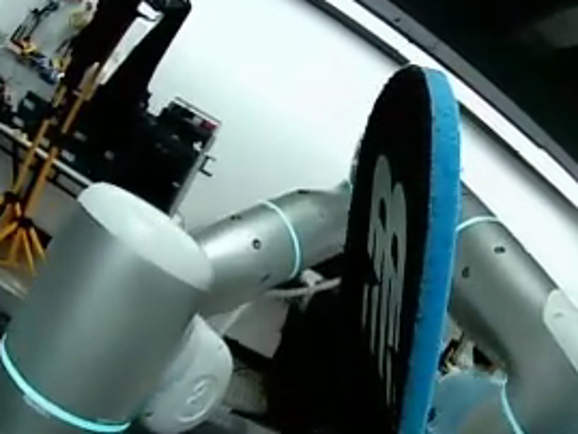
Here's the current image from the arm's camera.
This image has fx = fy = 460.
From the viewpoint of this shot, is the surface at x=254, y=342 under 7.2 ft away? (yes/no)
no

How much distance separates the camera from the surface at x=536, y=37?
~8.3 ft

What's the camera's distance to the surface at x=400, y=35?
~9.1 ft

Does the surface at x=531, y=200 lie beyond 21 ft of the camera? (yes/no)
no

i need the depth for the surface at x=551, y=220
~11.3 ft

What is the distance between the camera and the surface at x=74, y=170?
~8.4 ft

